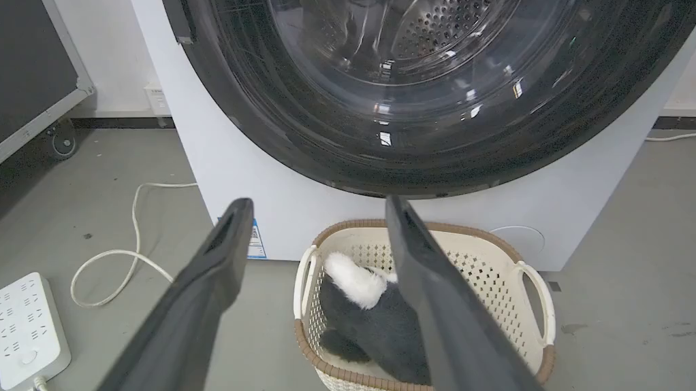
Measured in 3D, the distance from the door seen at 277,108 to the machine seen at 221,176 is 17.0cm.
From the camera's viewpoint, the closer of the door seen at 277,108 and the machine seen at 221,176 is the door.
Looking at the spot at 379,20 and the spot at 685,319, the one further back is the spot at 685,319.
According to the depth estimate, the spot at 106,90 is 99.7cm from the camera.
